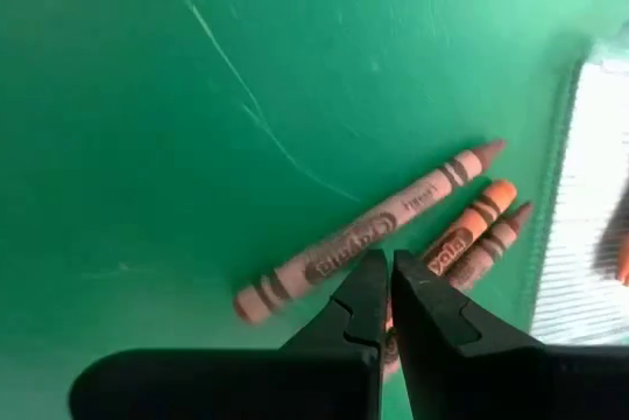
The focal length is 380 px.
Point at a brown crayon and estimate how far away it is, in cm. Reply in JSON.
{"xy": [282, 286], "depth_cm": 10.0}
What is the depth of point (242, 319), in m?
0.102
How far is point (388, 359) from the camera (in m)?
0.116
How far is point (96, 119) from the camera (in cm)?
8.1
